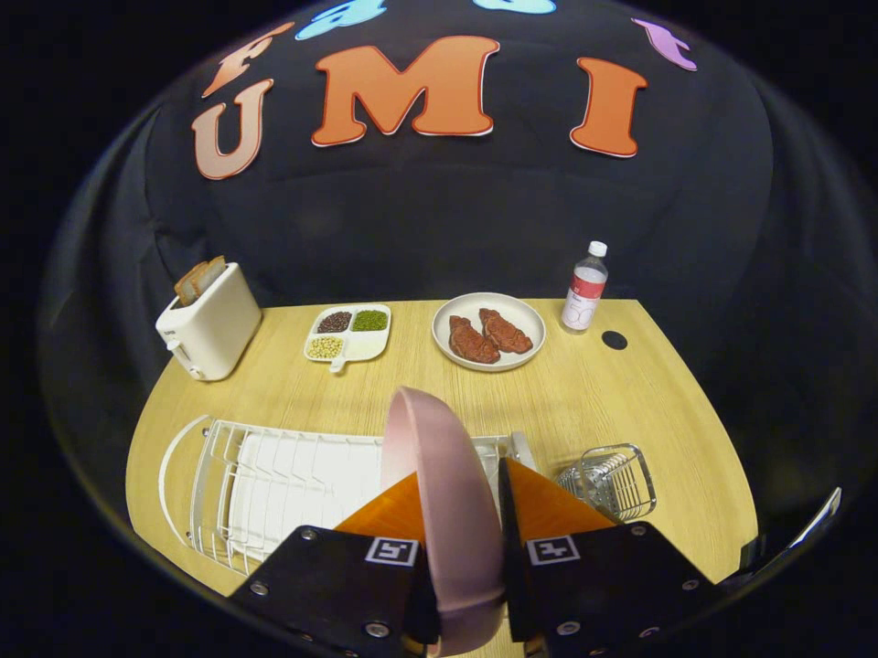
From this photo, how wide is the plate at pixel (465, 307)? I need it in cm. A rough figure will do. -> Best guess: 19 centimetres.
The plate at pixel (465, 307) is how far from the camera? I need it in cm. A rough figure will do. -> 54 centimetres from the camera.
